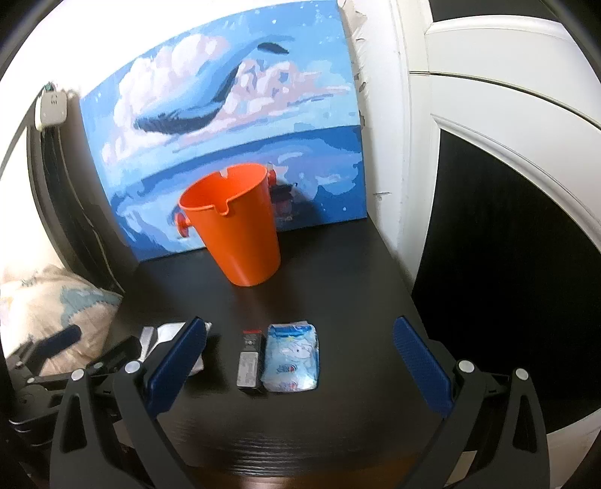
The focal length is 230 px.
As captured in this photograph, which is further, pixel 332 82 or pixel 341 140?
pixel 341 140

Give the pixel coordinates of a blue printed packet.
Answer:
(292,356)

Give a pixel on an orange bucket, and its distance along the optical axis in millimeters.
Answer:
(237, 229), 256 millimeters

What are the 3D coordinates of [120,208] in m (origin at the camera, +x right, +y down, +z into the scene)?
(-0.359, -0.091, 0.351)

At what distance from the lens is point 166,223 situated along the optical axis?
382mm

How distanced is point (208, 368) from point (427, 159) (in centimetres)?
43.0

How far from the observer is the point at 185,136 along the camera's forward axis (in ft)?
0.97

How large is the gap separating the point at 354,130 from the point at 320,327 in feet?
0.94

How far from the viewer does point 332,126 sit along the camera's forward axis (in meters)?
0.31

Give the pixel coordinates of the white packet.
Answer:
(169, 335)

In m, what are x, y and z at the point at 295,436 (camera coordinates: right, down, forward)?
(-0.005, 0.174, 0.171)

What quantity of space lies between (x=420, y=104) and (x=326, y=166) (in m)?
0.19

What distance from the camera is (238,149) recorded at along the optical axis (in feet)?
1.05

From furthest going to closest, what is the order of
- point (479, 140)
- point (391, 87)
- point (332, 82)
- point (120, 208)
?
point (120, 208) → point (391, 87) → point (332, 82) → point (479, 140)

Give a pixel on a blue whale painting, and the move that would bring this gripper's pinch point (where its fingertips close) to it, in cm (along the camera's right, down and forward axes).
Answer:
(225, 150), offset (-11.7, -19.6, 18.9)

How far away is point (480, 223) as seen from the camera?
8.62 inches

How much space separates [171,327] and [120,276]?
353mm

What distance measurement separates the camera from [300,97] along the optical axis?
0.915 ft

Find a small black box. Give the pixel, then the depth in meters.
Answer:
(250, 361), 0.221 meters

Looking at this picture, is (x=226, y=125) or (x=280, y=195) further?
(x=280, y=195)

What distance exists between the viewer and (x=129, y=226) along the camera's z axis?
1.235 feet

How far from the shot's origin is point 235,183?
0.32 metres
